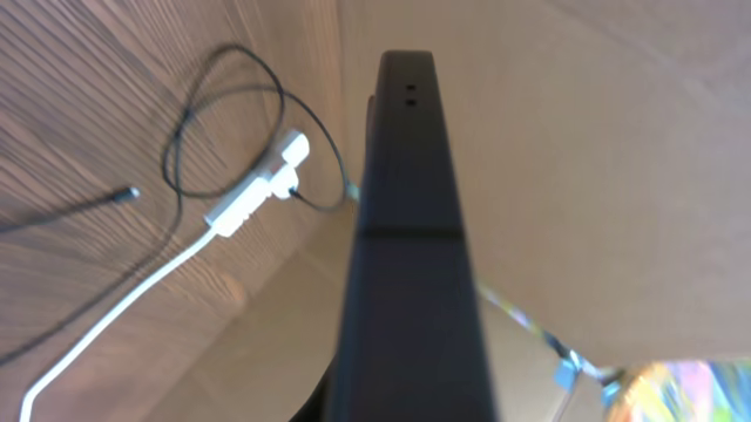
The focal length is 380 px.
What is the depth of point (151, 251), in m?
0.52
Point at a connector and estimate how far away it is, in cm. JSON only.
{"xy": [272, 179], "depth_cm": 58.1}
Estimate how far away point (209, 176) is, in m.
0.53
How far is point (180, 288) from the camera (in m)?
0.64
